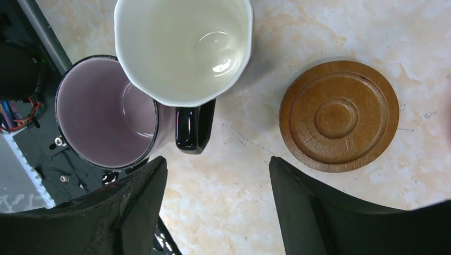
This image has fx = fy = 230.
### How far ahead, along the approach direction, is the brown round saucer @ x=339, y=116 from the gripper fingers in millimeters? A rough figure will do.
74 mm

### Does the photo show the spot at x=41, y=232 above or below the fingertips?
below

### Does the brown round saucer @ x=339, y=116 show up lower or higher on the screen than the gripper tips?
higher

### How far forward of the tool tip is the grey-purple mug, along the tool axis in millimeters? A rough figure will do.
78 mm

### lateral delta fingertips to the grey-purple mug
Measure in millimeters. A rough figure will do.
left by 110 mm

